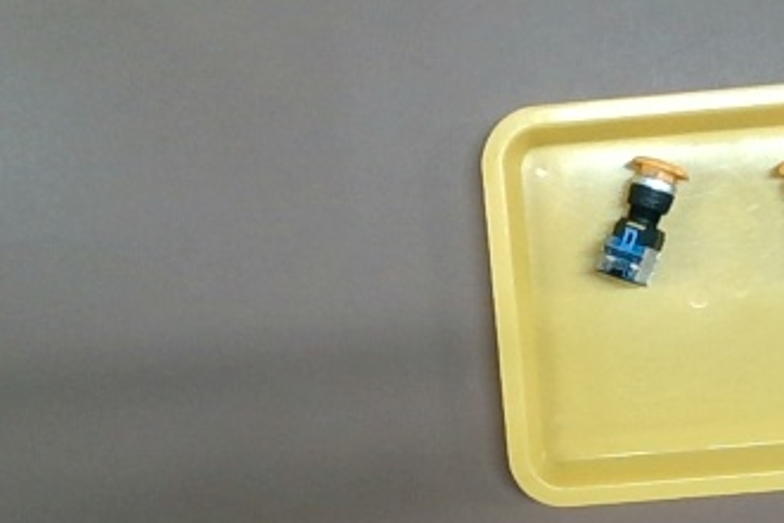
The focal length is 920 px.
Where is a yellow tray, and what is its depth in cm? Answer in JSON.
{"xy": [749, 372], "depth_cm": 62.5}
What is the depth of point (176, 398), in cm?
63.7
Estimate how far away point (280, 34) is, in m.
0.594
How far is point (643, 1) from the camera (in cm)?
58.4
